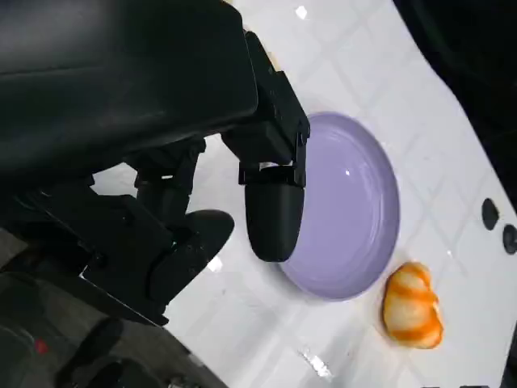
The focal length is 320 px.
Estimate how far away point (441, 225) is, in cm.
46.9
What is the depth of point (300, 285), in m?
0.301
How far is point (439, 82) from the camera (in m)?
0.501
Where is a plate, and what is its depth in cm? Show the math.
Pixel: (350, 220)
Edge pixels: (329, 298), (363, 127)
Size in the image = √((363 - 329)² + (298 - 127)²) = 174 px
Physical size ≈ 19.1 cm
Distance from the camera = focal length · physical size / size in the image = 320 · 19.1 / 174 = 35.1 cm
